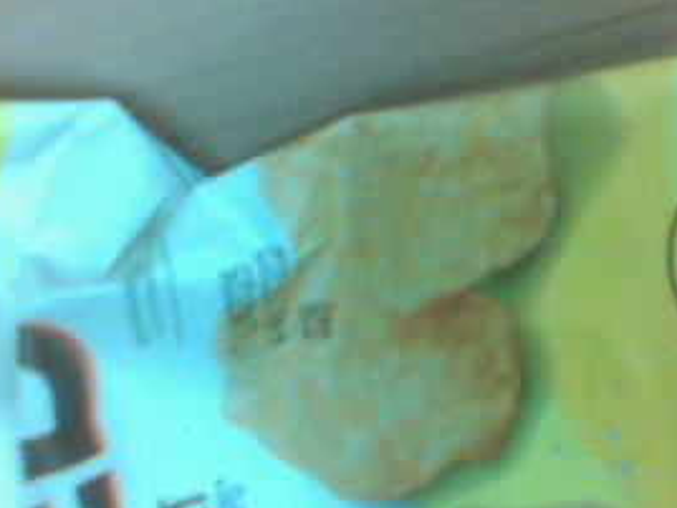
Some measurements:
Could you estimate how far the spot at pixel (440, 74) is from the camera? 18.0 cm
Could you estimate how far the spot at pixel (271, 99) is from the camera? 18.0 cm
Could you estimate how far the spot at pixel (337, 6) is from the camera? 17.8 cm
Could you estimate how far the spot at pixel (329, 31) is from the camera? 17.9 cm
Could you estimate how far the spot at pixel (294, 61) is from the camera? 17.9 cm
Could you estimate how far the spot at pixel (645, 36) is from the camera? 17.8 cm
Please determine how far apart the spot at pixel (645, 36) and the spot at pixel (337, 6) are. 3.6 cm
